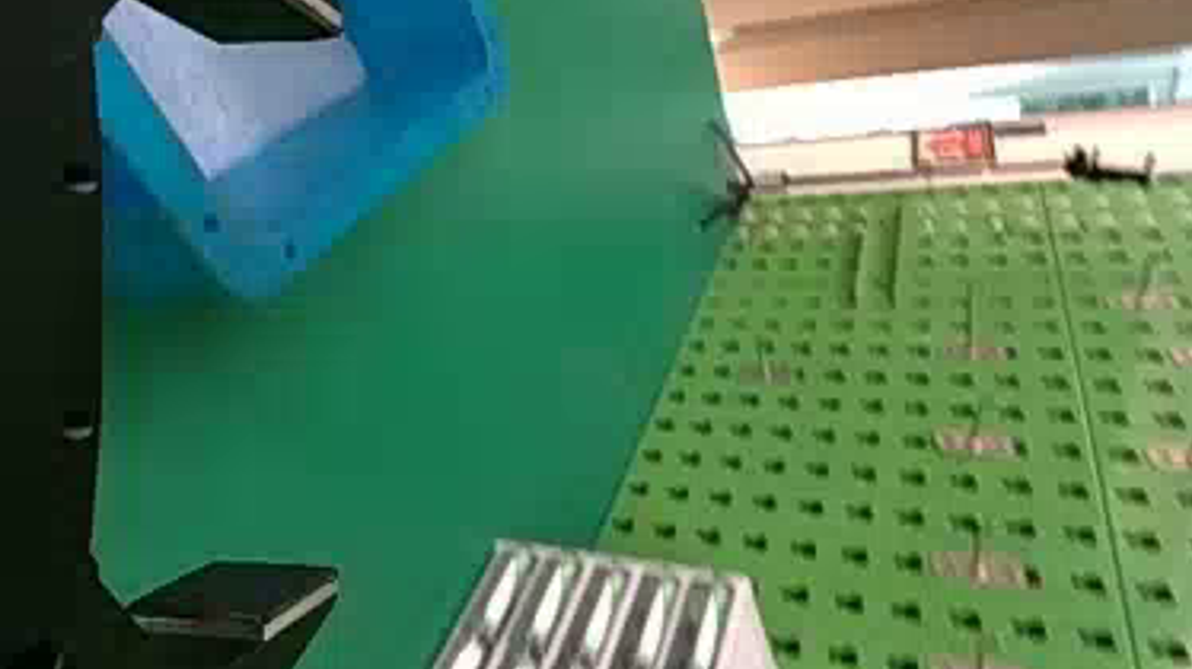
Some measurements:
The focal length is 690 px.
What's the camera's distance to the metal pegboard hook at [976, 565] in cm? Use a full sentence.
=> The depth of the metal pegboard hook at [976, 565] is 63.0cm.
